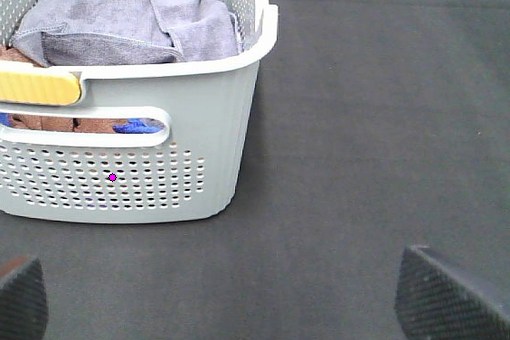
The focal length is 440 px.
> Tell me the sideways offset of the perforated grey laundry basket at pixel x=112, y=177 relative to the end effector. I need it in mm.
79 left
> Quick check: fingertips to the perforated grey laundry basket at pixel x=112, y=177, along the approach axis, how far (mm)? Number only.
220
